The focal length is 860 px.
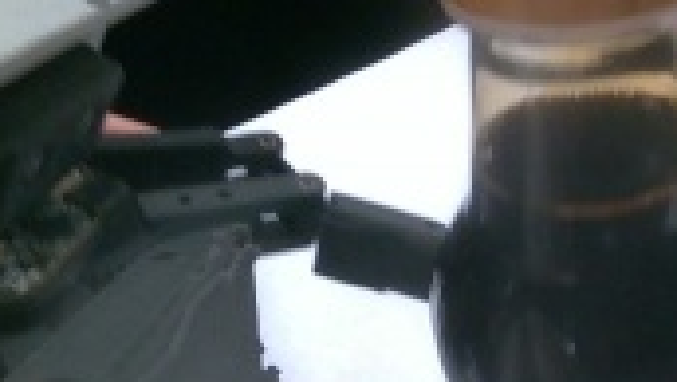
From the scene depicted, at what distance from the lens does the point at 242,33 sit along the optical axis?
4.305 ft

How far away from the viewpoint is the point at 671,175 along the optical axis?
119 millimetres

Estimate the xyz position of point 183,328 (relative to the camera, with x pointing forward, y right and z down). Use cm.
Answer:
(8.0, -1.3, 1.2)

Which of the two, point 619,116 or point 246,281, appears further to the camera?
point 619,116

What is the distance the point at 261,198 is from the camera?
0.227 m

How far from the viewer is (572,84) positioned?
114 mm

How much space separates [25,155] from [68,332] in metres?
0.098

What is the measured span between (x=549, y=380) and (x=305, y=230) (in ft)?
0.372

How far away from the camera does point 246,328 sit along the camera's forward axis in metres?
0.092

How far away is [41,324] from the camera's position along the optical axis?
18.5cm

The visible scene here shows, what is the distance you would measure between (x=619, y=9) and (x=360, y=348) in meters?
0.288

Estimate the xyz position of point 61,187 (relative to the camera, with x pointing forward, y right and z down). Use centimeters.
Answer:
(20.7, -6.1, -0.1)

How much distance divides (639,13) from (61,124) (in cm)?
11.6

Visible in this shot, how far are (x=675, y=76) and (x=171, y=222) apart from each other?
0.135m

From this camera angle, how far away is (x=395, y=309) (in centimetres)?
39.2

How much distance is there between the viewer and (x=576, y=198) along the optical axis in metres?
0.121

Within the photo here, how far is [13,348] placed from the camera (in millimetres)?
179

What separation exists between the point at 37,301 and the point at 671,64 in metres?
0.132

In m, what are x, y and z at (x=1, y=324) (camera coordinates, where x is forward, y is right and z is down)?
(0.181, -0.064, 0.026)
